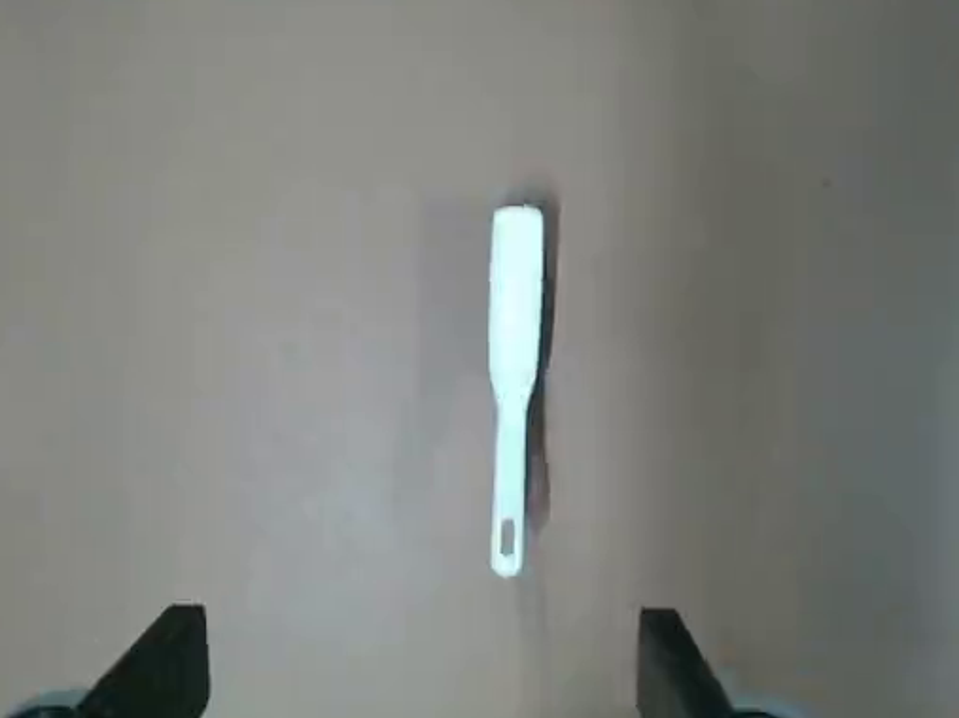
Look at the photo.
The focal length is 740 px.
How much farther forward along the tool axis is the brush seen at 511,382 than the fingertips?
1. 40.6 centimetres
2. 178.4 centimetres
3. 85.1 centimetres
1
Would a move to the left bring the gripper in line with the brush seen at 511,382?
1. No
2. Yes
1
